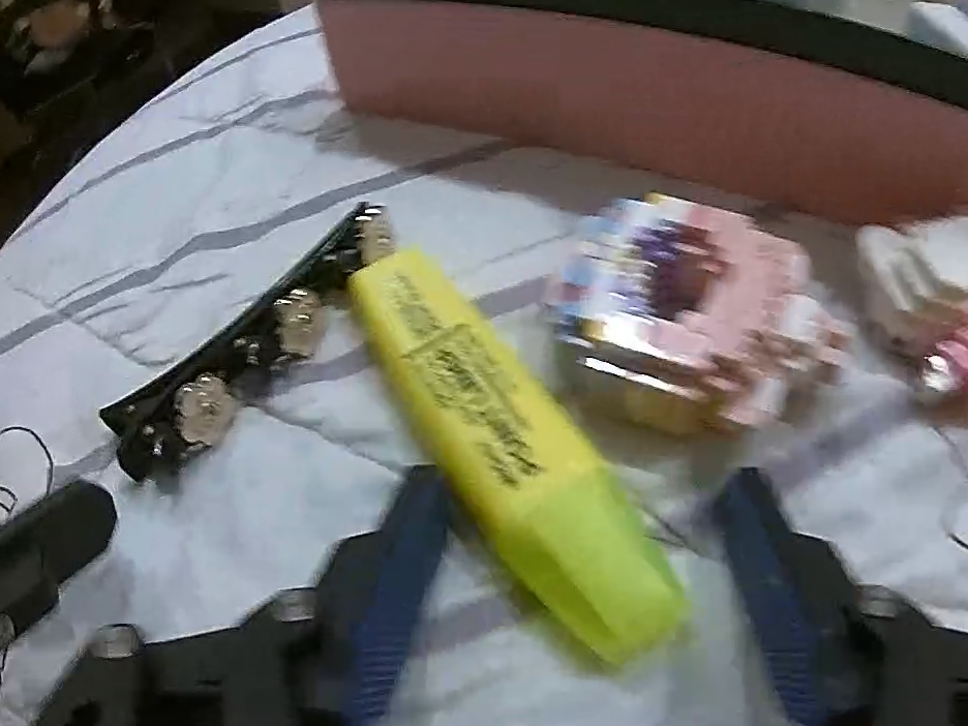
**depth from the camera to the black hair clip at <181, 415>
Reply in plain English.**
In camera coordinates, the black hair clip at <181, 415> has a depth of 11.9cm.

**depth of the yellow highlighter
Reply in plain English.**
In camera coordinates, the yellow highlighter has a depth of 10.7cm.

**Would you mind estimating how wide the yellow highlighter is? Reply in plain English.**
Measured across, the yellow highlighter comes to 2.4cm.

